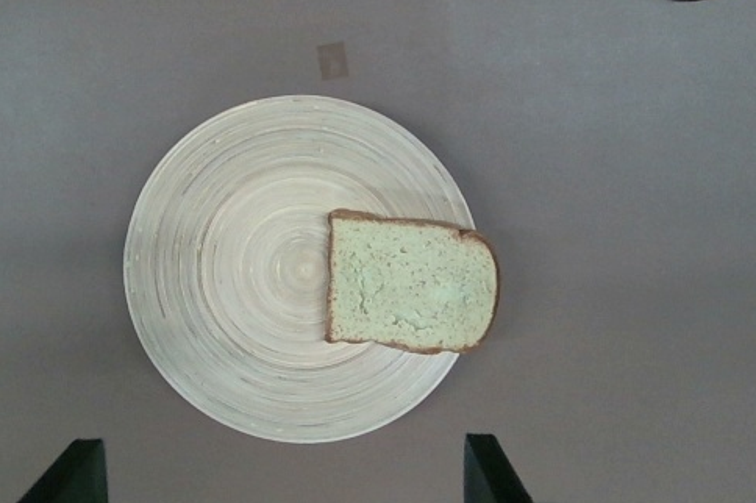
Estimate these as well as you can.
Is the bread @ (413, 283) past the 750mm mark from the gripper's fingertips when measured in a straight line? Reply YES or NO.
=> NO
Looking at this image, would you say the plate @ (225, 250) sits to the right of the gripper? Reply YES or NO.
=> NO
